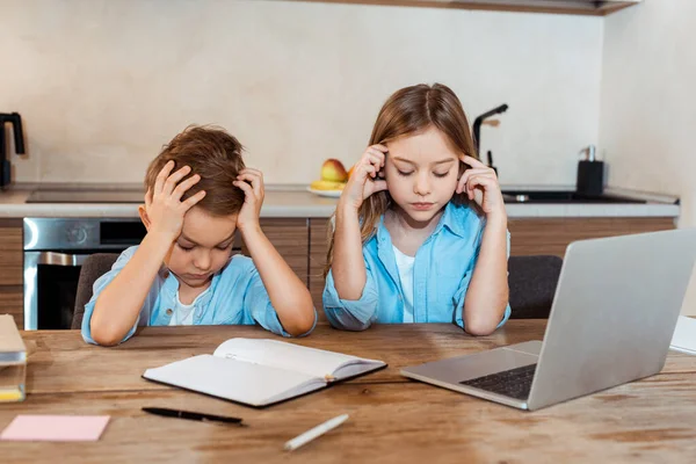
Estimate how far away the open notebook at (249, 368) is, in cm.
121.5
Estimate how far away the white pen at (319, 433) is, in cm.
97.9
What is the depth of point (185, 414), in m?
1.038
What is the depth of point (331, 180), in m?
3.006
